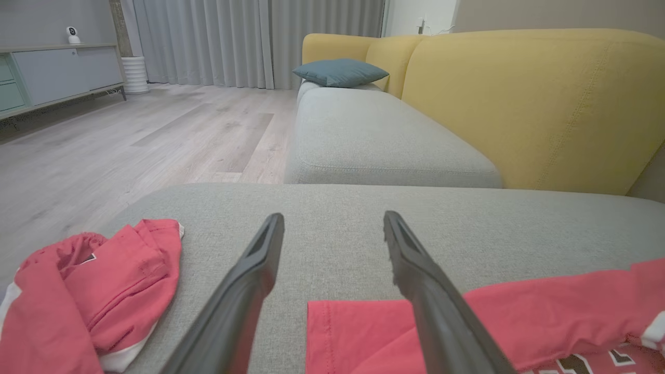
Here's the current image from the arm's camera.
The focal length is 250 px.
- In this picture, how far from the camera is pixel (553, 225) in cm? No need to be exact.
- ~35 cm
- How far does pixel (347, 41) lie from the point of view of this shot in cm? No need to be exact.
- ~251 cm
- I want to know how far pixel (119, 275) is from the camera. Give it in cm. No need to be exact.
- ~21 cm
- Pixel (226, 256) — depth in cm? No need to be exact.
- ~27 cm
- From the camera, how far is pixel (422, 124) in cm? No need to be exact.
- ~88 cm
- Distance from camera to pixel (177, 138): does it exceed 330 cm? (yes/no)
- no
